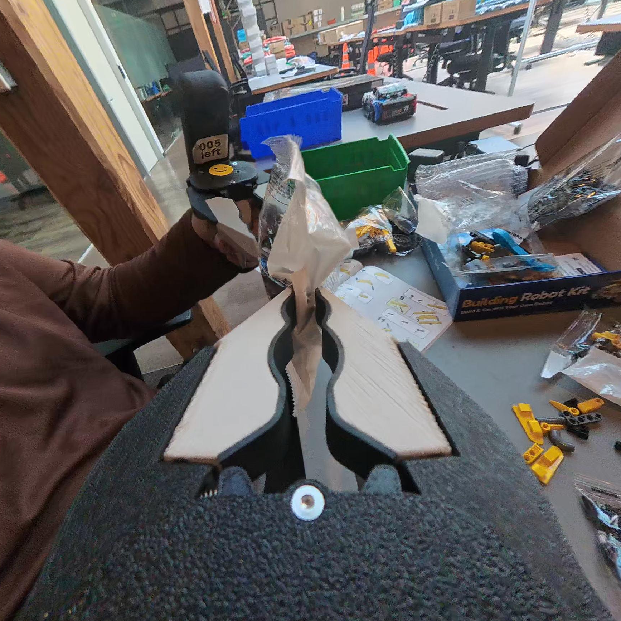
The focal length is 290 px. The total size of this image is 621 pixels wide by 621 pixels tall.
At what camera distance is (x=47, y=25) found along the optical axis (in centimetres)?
66.5

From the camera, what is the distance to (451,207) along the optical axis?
0.539 meters

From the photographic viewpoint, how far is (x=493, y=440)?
0.217ft

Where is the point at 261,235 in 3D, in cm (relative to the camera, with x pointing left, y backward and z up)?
(2.7, -15.7, 4.1)

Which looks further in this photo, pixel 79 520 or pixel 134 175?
pixel 134 175

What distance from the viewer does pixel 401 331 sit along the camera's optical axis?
0.399 metres

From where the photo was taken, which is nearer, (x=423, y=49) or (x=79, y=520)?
(x=79, y=520)

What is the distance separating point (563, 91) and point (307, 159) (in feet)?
13.697

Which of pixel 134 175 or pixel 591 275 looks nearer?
pixel 591 275

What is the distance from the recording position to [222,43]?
499.3 cm

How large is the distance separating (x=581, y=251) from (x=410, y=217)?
0.849ft

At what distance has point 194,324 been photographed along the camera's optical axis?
1125mm

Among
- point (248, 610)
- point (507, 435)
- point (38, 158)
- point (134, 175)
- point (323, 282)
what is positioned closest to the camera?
point (248, 610)

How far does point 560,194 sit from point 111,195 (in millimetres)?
992

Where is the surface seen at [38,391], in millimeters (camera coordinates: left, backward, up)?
(274, -287, -81)

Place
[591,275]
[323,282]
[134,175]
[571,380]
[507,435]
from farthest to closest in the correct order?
[134,175], [591,275], [571,380], [507,435], [323,282]

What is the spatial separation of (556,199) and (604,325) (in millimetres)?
205

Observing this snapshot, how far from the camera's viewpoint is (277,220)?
14.0cm

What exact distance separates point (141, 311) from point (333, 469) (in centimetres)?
36.8

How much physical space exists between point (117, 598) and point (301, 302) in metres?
0.101

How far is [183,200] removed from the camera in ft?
10.349

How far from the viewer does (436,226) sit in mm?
412

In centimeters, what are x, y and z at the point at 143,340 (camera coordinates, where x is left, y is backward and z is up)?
(30.7, -52.6, -5.5)
